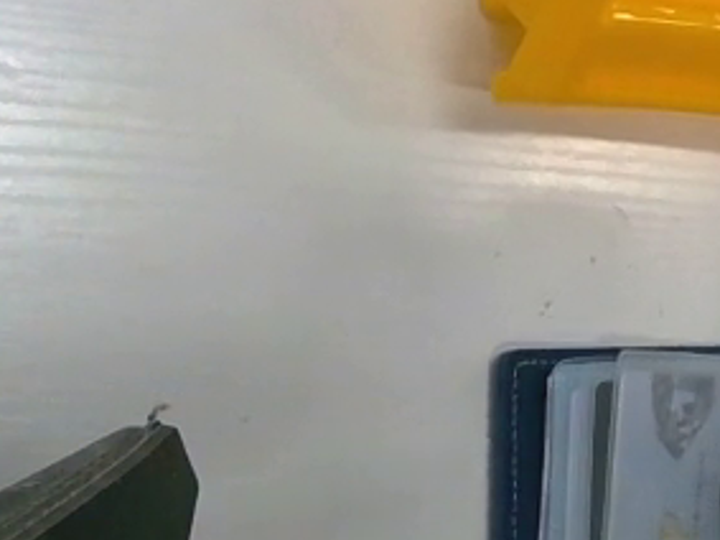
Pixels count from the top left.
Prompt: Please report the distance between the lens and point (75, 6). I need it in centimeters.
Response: It's 22.5 centimeters away.

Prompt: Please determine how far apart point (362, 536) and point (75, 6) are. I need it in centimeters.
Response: Close to 12.6 centimeters.

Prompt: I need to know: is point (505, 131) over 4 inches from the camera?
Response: Yes.

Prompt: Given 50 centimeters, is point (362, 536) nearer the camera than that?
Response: Yes.

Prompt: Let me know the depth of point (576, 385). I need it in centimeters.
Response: Around 26.9 centimeters.

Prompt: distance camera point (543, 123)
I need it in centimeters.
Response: About 27.0 centimeters from the camera.

